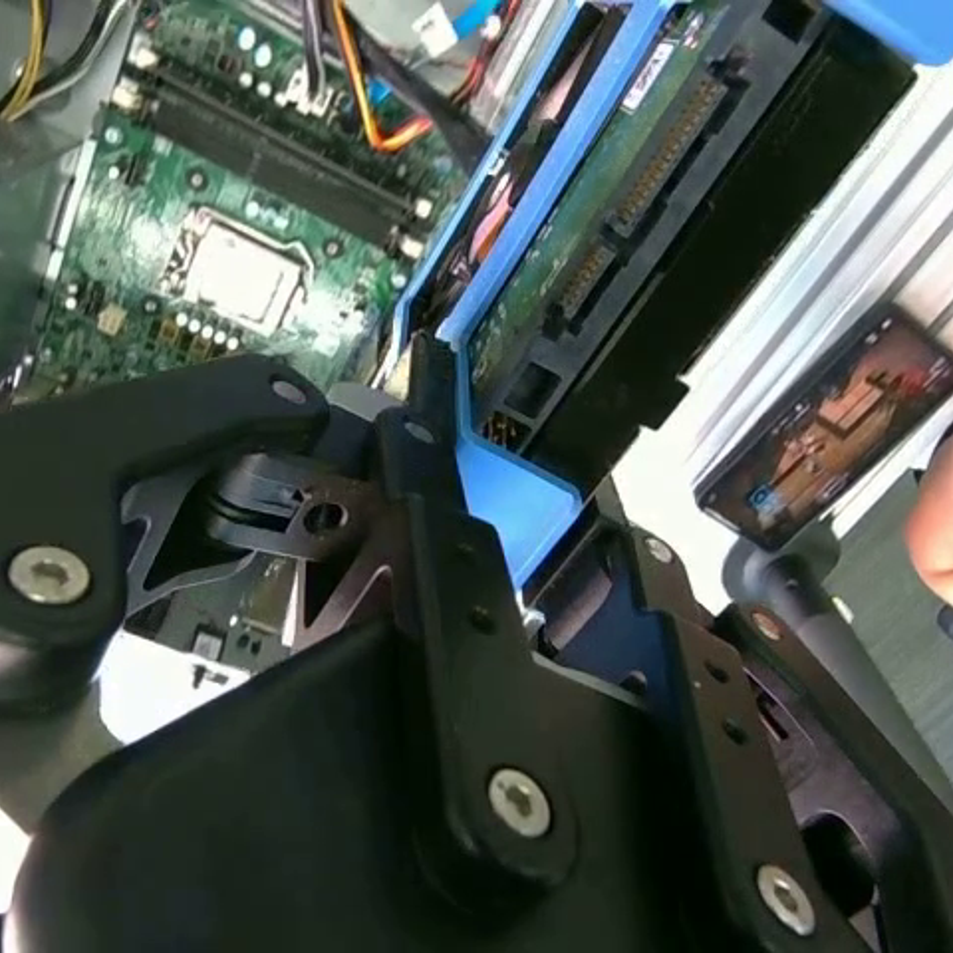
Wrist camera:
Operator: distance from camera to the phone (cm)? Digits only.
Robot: 47.1
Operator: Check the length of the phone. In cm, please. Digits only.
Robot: 16.0
